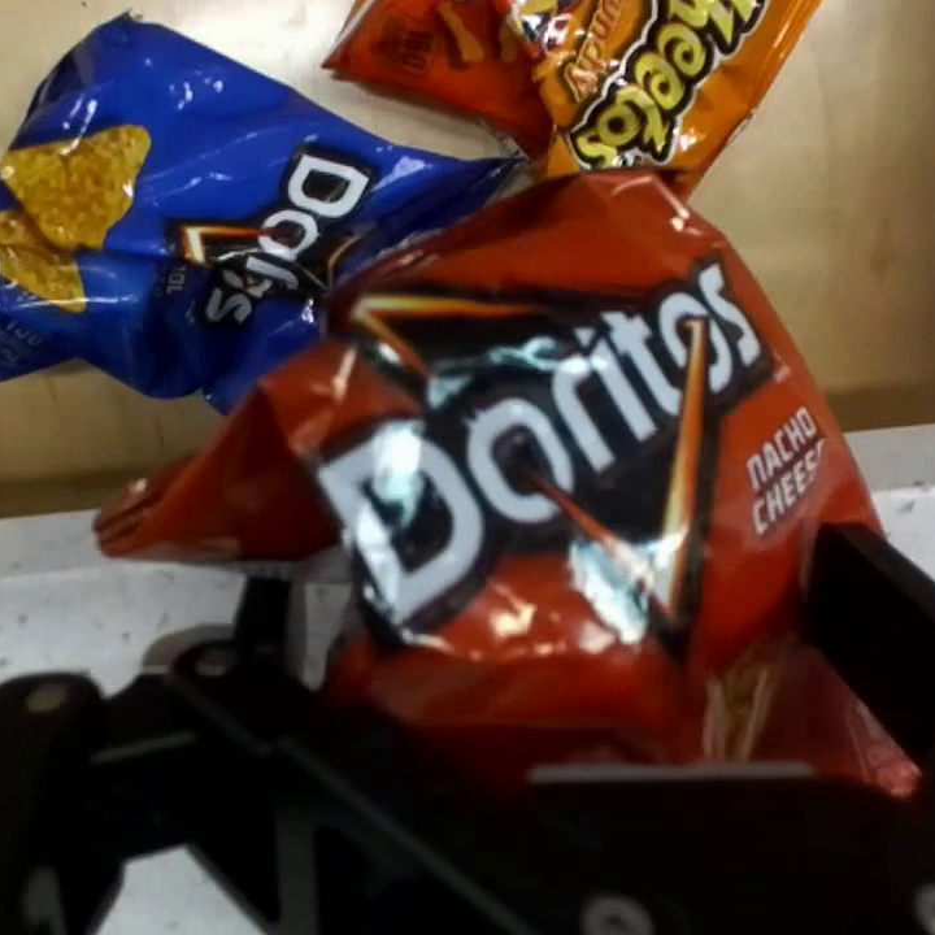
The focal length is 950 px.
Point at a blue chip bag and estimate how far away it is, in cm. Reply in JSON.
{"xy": [190, 199], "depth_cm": 25.2}
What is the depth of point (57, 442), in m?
0.336
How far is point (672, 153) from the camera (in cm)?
25.1
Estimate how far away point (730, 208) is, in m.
0.307
